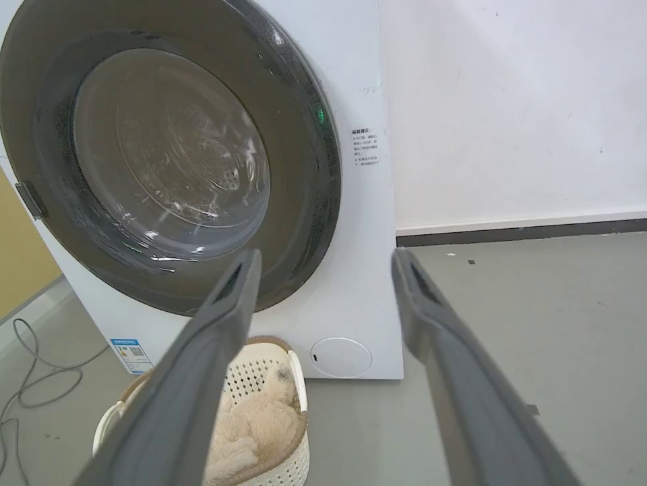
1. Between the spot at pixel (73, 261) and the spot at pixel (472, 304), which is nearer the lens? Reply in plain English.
The spot at pixel (73, 261), I think.
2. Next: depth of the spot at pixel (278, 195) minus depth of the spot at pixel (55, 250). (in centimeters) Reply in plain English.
Roughly -13.4cm.
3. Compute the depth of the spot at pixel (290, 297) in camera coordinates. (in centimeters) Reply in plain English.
Its depth is about 55.7cm.
